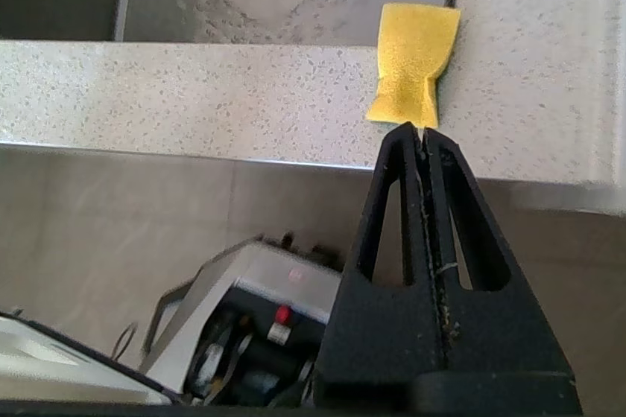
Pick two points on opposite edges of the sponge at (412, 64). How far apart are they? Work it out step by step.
Physical size ≈ 5.7 cm
Endpoints: (377, 59), (446, 69)
Size in pixels = √((446 − 377)² + (69 − 59)²) = 70 px
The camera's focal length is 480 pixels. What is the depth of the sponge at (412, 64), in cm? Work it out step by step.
Distance from the camera = focal length × physical size / size in pixels = 480 × 5.7 / 70 = 39.1 cm
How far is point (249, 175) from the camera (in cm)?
143.1
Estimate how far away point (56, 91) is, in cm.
46.8
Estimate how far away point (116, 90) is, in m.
0.455
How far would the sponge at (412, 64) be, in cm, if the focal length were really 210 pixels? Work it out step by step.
Distance from the camera = focal length × physical size / size in pixels = 210 × 5.7 / 70 = 17.1 cm
